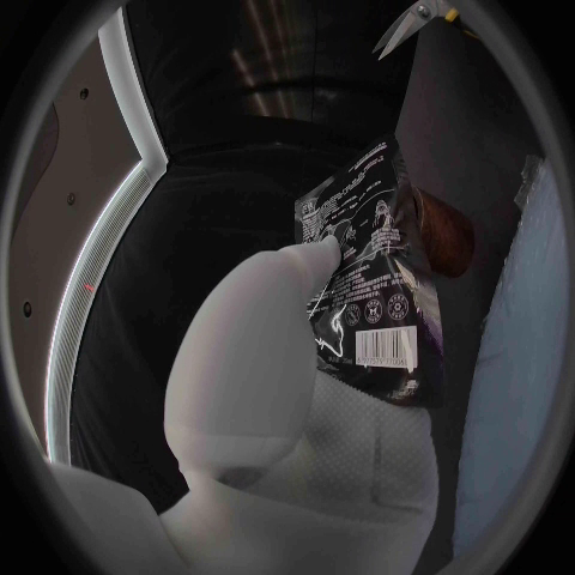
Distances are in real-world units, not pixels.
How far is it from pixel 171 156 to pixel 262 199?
0.912m

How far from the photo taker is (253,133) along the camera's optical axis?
2.705ft

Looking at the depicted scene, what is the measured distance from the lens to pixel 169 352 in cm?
53.5

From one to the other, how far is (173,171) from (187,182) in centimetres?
26.7

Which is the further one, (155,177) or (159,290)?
(155,177)

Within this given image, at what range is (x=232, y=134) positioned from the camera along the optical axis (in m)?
0.832

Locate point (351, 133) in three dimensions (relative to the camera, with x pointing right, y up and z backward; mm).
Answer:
(361, 712, -733)

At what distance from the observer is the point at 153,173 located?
0.864 metres

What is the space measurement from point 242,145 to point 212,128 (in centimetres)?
22.4

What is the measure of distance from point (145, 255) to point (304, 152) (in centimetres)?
105.8

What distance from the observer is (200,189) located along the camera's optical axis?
0.868 meters

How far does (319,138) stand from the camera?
80.4 cm

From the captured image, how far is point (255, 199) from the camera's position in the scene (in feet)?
2.635

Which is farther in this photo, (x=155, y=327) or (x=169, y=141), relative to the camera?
(x=169, y=141)

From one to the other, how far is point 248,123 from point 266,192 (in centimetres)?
40.0

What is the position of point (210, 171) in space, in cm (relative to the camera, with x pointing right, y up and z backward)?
(-53.2, 62.9, -91.9)

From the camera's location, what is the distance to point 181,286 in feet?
2.102

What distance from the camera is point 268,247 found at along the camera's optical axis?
70.1 centimetres

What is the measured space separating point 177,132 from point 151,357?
1.142 m

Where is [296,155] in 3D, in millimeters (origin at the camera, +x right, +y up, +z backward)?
(46, 636, -849)
